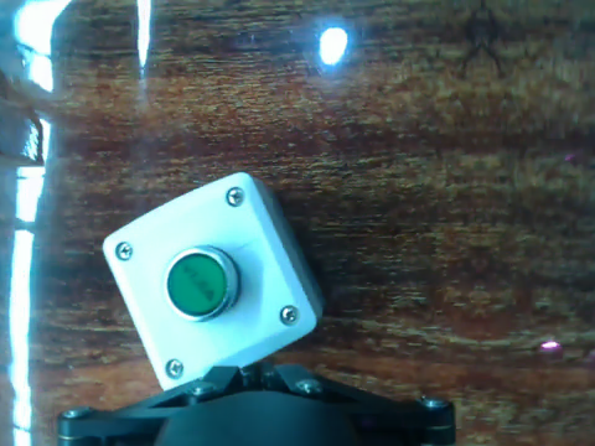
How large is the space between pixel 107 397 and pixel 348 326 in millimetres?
138

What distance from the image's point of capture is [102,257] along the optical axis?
1.000 ft

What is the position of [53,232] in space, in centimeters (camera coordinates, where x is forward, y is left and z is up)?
(30.8, 13.6, -0.5)

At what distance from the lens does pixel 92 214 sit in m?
0.306

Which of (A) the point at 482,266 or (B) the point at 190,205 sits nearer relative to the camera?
(B) the point at 190,205

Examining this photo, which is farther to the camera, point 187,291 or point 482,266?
point 482,266

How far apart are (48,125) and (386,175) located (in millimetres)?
189

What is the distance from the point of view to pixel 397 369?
11.36 inches

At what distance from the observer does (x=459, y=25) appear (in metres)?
0.292

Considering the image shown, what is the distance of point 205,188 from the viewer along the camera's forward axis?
0.227 m

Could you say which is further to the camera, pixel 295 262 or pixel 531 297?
pixel 531 297

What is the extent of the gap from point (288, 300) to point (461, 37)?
168 millimetres

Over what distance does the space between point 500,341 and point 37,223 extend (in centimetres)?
25.4

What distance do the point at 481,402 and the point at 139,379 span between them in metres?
0.177

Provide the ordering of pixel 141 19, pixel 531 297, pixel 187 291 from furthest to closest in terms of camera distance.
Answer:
pixel 141 19 → pixel 531 297 → pixel 187 291

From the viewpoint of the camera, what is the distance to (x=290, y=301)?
221mm

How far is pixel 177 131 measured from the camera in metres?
0.303

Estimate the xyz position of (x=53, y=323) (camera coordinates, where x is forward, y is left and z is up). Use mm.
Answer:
(307, 136, -56)

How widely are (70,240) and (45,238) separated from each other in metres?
0.015

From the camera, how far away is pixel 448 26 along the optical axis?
0.958ft

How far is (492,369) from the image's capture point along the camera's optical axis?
28.4cm

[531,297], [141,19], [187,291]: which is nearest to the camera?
[187,291]

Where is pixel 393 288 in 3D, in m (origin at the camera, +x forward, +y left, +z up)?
(0.290, -0.049, -0.033)
